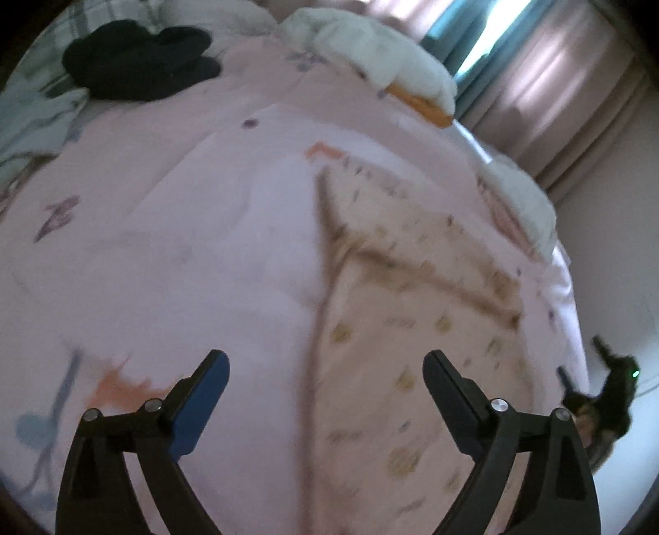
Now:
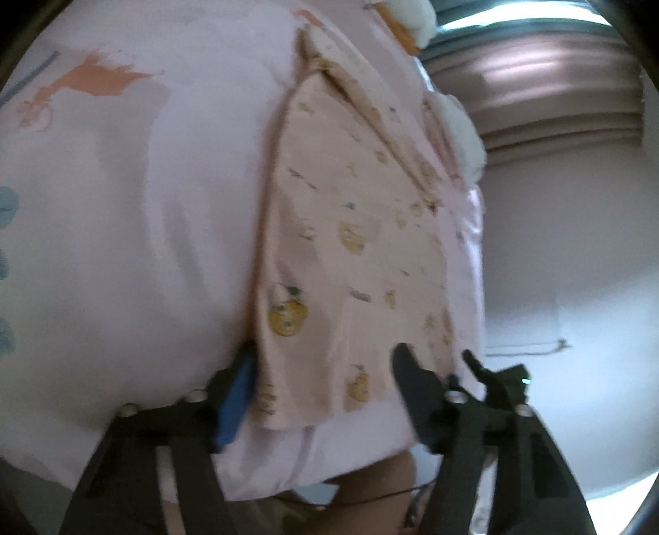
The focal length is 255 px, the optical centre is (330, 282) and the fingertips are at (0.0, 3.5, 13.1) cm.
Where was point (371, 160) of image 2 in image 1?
[431, 338]
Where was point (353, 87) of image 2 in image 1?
[393, 253]
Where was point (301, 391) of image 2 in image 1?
out of view
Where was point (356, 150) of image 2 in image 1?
[411, 344]
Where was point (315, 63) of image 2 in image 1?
[343, 248]
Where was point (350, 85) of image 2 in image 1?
[390, 253]
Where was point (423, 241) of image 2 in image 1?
[505, 379]
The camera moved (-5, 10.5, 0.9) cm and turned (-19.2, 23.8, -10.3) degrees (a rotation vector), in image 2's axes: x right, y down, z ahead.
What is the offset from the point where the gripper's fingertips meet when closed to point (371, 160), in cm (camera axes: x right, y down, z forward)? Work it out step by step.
Same point in image 1: (431, 338)
Lens distortion: too large to triangulate
Estimated depth: about 23.6 cm
Right of the camera: about 4.2 cm
Down from the camera: about -12.5 cm
From the fingertips = (right, down, depth) - fingertips = (4.2, -12.5, 23.6) - (0.0, 3.5, 13.1) = (4.2, -16.0, 10.5) cm
Is that point where the fingertips would close? no
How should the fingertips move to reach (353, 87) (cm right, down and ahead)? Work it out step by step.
Same point in image 1: (393, 253)
Lens distortion: too large to triangulate
Estimated depth: about 21.9 cm
Right of the camera: about 2.6 cm
Down from the camera: about -21.6 cm
From the fingertips = (right, down, depth) - fingertips = (2.6, -21.6, 21.9) - (0.0, 3.5, 13.1) = (2.6, -25.1, 8.8) cm
Is that point where the fingertips would close? no
